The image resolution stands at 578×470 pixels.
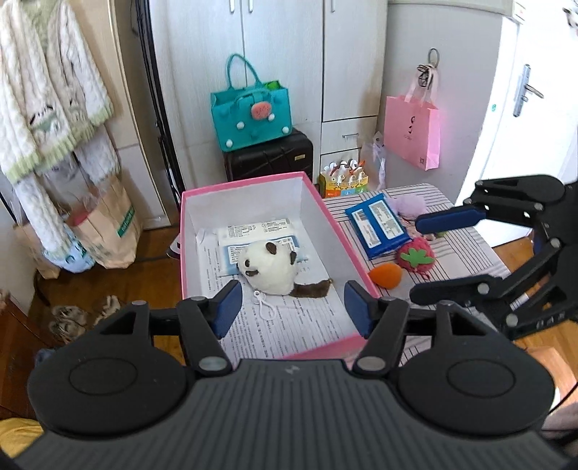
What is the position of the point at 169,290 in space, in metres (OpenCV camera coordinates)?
(-0.562, 0.312, 1.128)

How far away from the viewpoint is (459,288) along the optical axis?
13.4 cm

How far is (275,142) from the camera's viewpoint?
3.397ft

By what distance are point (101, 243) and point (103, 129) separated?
50.0 cm

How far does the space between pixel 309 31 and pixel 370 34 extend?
1.035 ft

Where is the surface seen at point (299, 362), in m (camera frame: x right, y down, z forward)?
(0.002, 0.034, 0.060)

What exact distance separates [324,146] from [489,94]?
0.865 metres

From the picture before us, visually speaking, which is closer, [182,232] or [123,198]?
[182,232]

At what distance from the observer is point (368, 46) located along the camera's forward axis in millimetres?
1046

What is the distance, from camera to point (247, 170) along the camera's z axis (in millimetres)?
1017

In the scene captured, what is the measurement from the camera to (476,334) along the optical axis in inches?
2.74

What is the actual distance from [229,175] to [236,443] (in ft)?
3.458

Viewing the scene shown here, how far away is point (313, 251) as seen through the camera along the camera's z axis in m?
0.455

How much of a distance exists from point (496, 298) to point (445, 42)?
108.3 cm

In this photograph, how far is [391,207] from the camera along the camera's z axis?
503 mm

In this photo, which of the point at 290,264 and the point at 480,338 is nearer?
the point at 480,338

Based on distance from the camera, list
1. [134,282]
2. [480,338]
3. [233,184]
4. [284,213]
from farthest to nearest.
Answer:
[134,282], [284,213], [233,184], [480,338]

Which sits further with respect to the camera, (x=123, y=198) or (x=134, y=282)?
(x=134, y=282)

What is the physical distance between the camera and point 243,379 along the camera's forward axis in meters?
0.053

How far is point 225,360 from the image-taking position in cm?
6.2

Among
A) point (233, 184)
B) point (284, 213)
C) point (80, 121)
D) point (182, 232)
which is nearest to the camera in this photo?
point (182, 232)

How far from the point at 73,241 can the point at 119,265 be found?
0.253m

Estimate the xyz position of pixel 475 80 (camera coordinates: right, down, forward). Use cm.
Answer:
(64.5, -50.0, 67.8)
